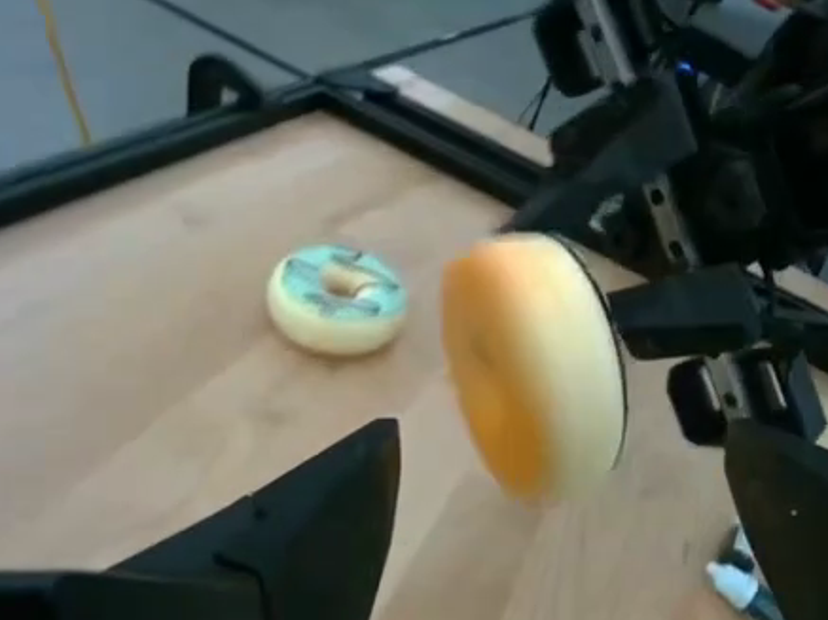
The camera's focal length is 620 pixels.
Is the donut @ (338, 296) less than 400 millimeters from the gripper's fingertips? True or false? true
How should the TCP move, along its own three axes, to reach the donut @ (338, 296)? left 110 millimeters, then down 49 millimeters, then forward 252 millimeters
